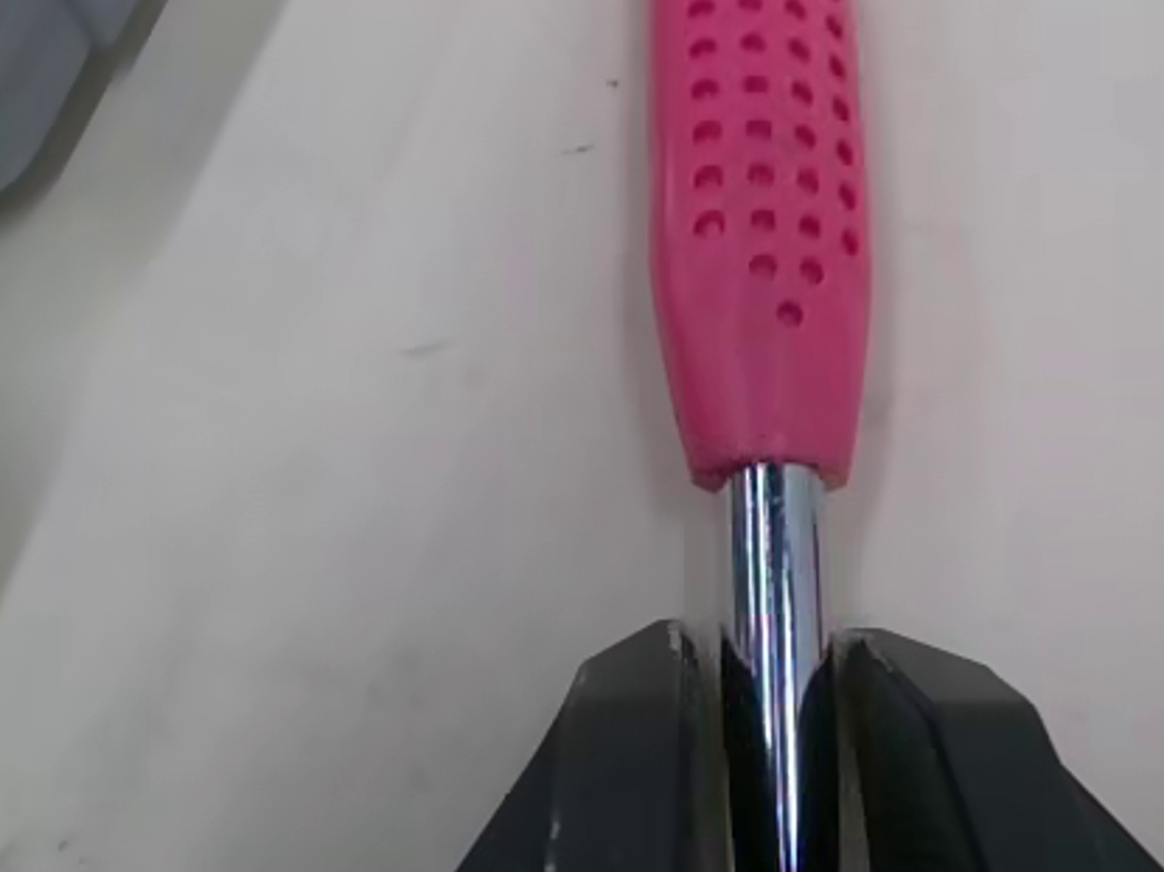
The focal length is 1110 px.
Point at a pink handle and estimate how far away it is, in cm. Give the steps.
Position in the image: (761, 248)
Endpoints: (654, 190), (865, 190)
Apparent size = 865 - 654 = 211 px
Actual size ≈ 2.0 cm
Distance from the camera = focal length * actual size / apparent size = 1110 * 2.0 / 211 = 10.5 cm
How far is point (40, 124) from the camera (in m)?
0.105
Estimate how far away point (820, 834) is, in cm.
9.0
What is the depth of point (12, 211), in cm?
11.0
